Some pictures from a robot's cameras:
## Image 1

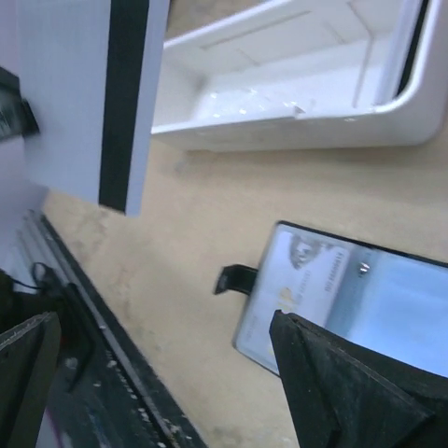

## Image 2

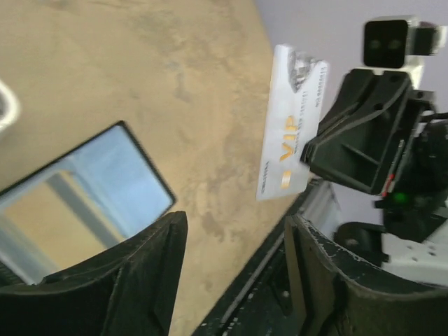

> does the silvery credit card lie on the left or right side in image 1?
right
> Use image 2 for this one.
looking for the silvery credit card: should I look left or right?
right
